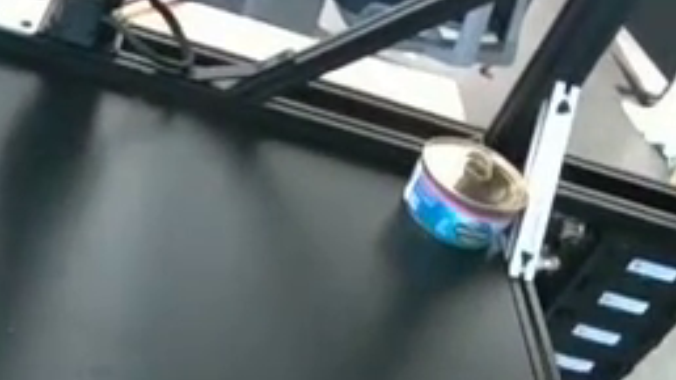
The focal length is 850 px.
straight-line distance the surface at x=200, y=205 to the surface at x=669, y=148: 306 centimeters
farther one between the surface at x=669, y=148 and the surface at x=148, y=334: The surface at x=669, y=148
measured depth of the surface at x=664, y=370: 226 centimeters
